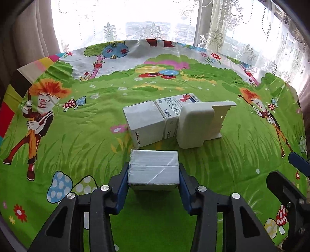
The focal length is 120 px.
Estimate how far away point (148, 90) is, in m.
0.236
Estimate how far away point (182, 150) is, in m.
0.157
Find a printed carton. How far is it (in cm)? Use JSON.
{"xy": [172, 112], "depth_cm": 14.3}
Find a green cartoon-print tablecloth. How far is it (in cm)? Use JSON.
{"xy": [77, 135], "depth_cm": 16.6}
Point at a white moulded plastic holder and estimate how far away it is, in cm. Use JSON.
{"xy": [197, 124], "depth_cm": 12.3}
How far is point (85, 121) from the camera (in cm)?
18.4
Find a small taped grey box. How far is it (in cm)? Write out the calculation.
Pixel: (153, 170)
Opposite edges: (128, 169), (179, 171)
Size in the image = √((179 - 128)² + (171 - 169)²) = 51 px
Actual size ≈ 4.5 cm
Depth = focal length · actual size / size in the image = 120 · 4.5 / 51 = 10.6 cm
